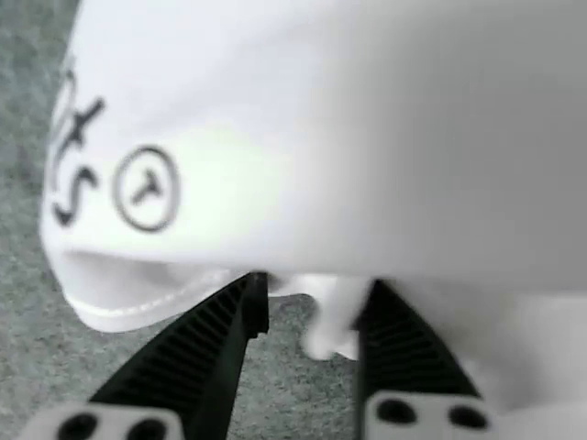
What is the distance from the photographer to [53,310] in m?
0.142

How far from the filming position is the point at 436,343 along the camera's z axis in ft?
0.321

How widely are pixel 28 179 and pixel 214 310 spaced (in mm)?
62

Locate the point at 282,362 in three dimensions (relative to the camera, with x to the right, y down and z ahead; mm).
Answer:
(0, 54, 152)

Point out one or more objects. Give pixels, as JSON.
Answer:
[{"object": "white shirt", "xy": [329, 155]}]

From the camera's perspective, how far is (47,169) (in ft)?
0.363

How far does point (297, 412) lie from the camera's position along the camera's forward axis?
168 millimetres

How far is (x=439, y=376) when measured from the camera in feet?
0.288

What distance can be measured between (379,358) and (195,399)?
0.132 feet

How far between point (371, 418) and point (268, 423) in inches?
4.36

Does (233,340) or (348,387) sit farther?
(348,387)

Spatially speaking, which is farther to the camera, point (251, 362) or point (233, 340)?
point (251, 362)

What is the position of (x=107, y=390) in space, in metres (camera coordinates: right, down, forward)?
(-0.035, 0.035, 0.084)

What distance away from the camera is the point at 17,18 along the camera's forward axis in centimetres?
9.1

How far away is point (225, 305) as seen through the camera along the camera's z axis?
113 mm

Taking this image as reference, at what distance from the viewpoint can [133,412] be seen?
7.6 centimetres

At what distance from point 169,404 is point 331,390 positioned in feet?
0.305
